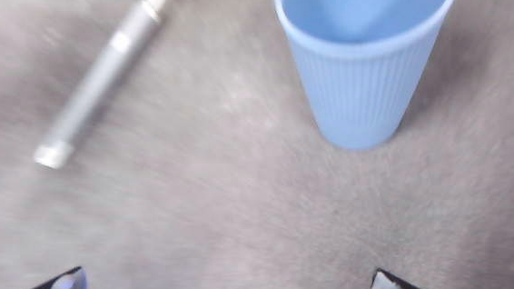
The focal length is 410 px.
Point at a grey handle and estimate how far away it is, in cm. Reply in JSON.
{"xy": [137, 27], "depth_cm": 36.7}
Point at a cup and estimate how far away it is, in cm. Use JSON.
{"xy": [361, 36], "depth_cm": 26.8}
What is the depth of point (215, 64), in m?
0.347
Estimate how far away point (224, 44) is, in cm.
35.2
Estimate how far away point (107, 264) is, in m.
0.298
